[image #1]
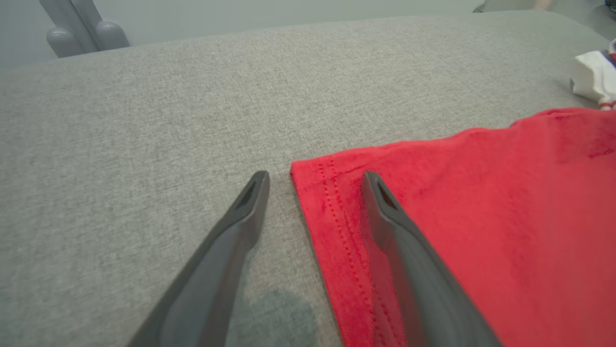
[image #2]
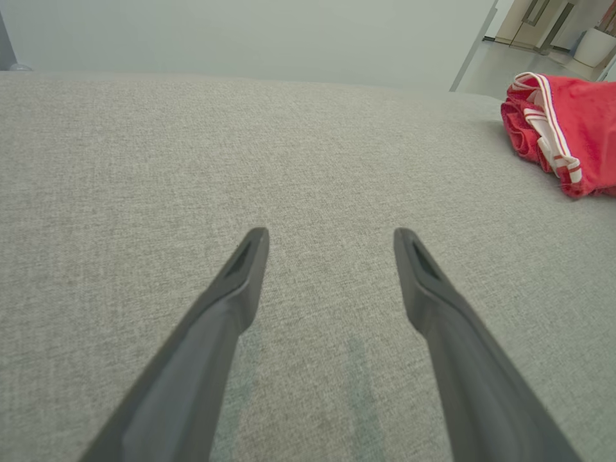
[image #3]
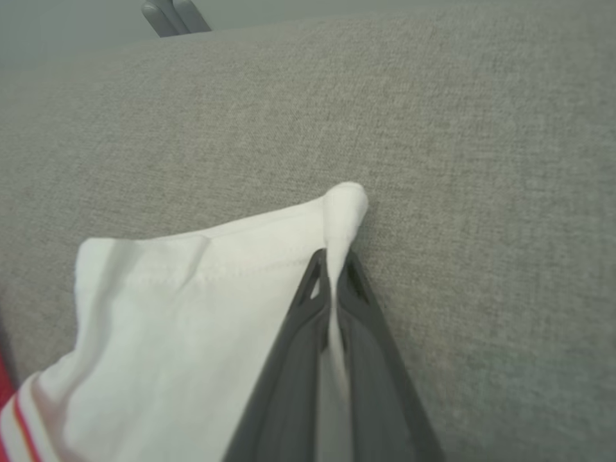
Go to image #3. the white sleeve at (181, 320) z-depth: 10 centimeters
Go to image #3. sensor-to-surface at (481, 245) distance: 8 centimeters
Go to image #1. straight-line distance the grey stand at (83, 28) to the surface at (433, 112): 50 centimeters
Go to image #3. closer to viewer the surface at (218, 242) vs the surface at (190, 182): The surface at (218, 242)
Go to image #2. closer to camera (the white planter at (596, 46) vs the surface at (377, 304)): The surface at (377, 304)
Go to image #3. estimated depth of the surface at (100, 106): 19 centimeters
